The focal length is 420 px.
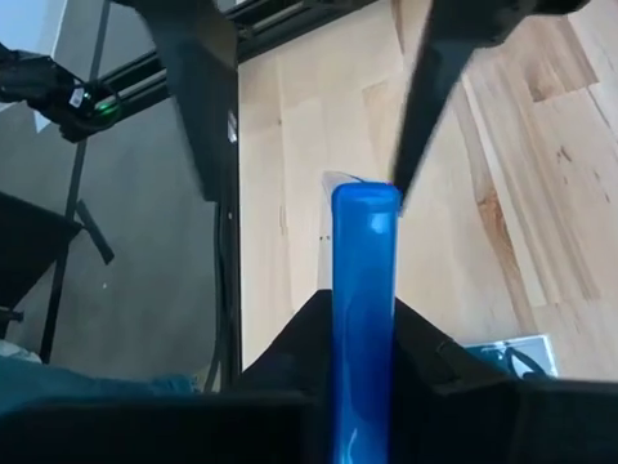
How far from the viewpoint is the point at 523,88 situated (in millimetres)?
330

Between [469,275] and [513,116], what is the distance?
132mm

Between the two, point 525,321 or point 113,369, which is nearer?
point 525,321

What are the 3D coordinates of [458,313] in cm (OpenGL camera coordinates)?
(10.6, -5.8, -29.3)

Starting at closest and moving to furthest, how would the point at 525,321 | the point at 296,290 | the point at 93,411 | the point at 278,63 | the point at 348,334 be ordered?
1. the point at 93,411
2. the point at 348,334
3. the point at 525,321
4. the point at 296,290
5. the point at 278,63

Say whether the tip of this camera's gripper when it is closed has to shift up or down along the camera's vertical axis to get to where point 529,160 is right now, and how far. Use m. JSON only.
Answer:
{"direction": "up", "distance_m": 0.072}

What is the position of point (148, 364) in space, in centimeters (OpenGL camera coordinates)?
(-59.2, -48.7, -152.6)

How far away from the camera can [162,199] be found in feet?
5.95

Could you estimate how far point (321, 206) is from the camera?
0.38 m

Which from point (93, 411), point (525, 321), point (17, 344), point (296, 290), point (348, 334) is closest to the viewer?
point (93, 411)

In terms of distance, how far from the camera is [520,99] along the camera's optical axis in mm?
328

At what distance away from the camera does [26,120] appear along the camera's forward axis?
2713 millimetres

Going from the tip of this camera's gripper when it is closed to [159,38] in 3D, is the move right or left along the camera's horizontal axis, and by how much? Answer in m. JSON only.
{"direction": "left", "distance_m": 0.060}

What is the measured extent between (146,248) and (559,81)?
1694 millimetres

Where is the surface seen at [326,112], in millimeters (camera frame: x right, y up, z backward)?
(17, 118, -411)

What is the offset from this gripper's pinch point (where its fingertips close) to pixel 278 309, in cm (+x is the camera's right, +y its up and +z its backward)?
(-3.6, -4.8, -24.8)

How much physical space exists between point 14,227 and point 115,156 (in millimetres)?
580

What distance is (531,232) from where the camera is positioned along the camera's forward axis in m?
0.29

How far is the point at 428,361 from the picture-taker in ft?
0.22

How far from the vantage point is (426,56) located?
12.7 centimetres

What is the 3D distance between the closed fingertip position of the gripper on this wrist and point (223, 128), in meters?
0.08

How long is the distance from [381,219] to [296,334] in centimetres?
2.6

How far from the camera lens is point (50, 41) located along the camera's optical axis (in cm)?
283.4

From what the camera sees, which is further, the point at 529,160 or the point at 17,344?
the point at 17,344

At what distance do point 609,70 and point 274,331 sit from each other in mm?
327

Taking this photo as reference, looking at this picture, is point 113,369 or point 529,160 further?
point 113,369

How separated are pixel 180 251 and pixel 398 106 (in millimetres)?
1418
